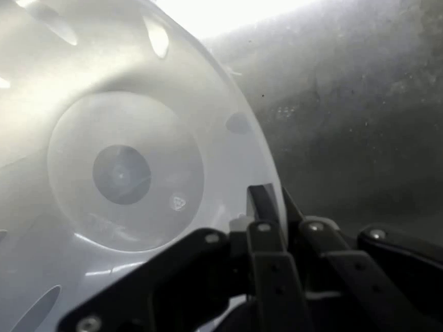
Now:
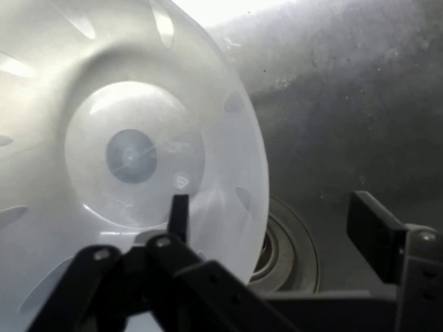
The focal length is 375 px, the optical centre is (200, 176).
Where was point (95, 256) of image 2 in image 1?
on the gripper
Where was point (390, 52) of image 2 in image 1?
[396, 85]
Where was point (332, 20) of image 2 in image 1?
[336, 51]
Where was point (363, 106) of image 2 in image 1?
[367, 139]
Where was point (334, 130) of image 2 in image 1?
[337, 163]
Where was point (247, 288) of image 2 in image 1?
on the gripper
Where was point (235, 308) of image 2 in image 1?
on the gripper
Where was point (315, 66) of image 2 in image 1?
[318, 97]
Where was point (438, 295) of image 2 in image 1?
on the gripper
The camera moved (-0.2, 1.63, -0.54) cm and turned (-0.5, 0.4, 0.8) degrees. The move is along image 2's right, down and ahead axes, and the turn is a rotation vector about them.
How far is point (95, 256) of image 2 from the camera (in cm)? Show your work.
Match in image 1: it moves with the camera, so can't triangulate
Estimated depth ~ 11.2 cm
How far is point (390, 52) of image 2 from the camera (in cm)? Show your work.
Match in image 1: (396, 85)
Lens distortion: small
Corrected for the turn = (396, 85) rotated by (0.5, -0.4, -0.8) degrees = (392, 79)
Disparity in y = 79 - 52 = 27 px
Pixels from centre = 79 - 176 = -97 px
Depth = (focal length * move down - pixels from centre * move ahead) / disparity = (375 * 1.63 - (-97) * (-0.54)) / 27 = (611.25 - 52.38) / 27 = 558.87 / 27 = 20.7 cm
